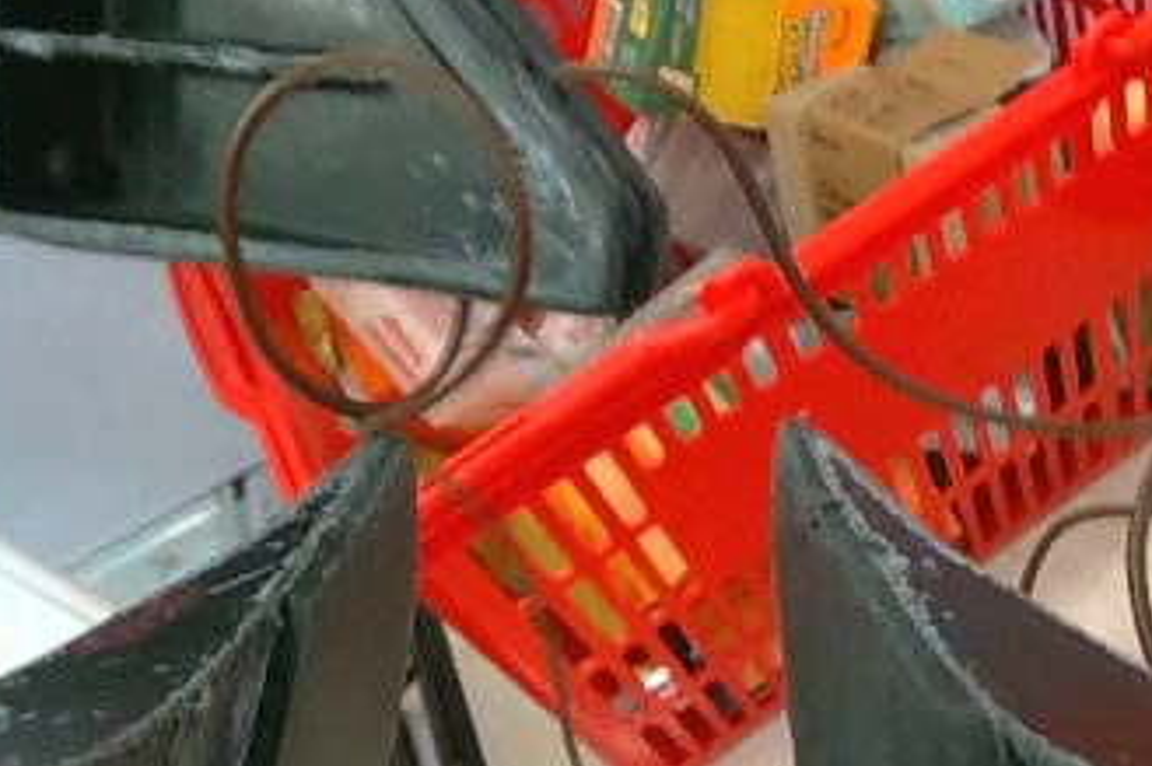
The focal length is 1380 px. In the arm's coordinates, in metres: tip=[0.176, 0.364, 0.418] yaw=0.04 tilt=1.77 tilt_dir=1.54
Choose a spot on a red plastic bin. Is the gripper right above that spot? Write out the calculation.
Red plastic bin: at (1132, 229)
Where the gripper would land: below the image
Error right in the image ~ 0.120 m
Error up in the image ~ 0.305 m
Image right, in the arm's axes = (cos(yaw), sin(yaw)) = (cos(0.04), sin(0.04)) = (0.999, 0.040)
Image up, in the arm's axes = (-sin(yaw), cos(yaw)) = (-0.040, 0.999)
Move = error right * image right + error up * image up = 0.120 * (0.999, 0.040) + 0.305 * (-0.040, 0.999) = (0.108, 0.309) m
Goal = tip + move = (0.176, 0.364) + (0.108, 0.309) = (0.284, 0.673) m
Length of the move = sqrt(0.108**2 + 0.309**2) = 0.327 m
Lined up (within 0.02 m)? 0.327 >= 0.02, so no
